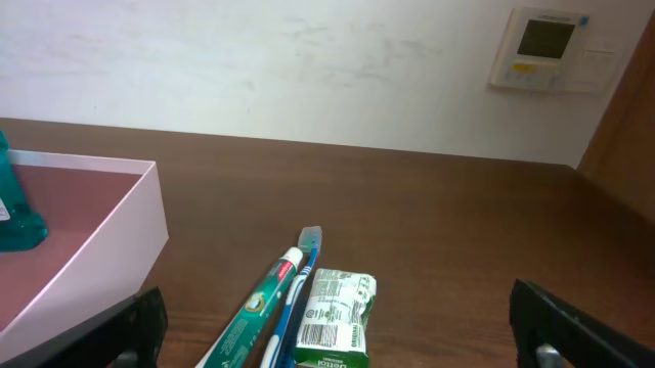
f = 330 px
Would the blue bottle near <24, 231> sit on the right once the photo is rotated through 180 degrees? yes
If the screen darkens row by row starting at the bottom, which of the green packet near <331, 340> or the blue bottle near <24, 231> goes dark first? the green packet
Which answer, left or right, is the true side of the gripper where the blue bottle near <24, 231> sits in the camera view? left
